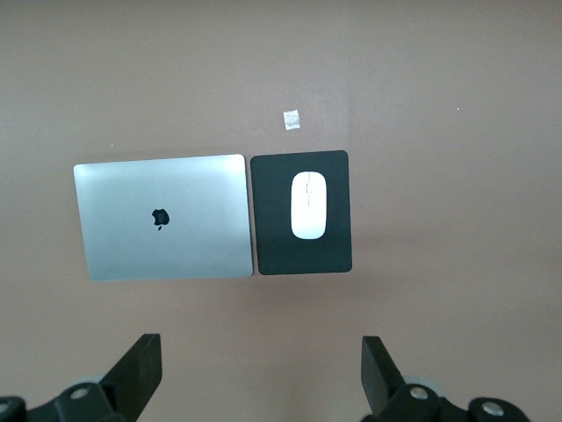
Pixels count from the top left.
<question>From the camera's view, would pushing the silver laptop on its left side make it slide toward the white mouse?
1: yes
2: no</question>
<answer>1: yes</answer>
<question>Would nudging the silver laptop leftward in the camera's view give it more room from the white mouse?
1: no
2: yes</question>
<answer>2: yes</answer>
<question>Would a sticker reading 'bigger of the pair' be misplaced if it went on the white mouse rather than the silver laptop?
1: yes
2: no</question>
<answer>1: yes</answer>
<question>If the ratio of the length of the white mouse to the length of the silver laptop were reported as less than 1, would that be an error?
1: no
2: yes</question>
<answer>1: no</answer>
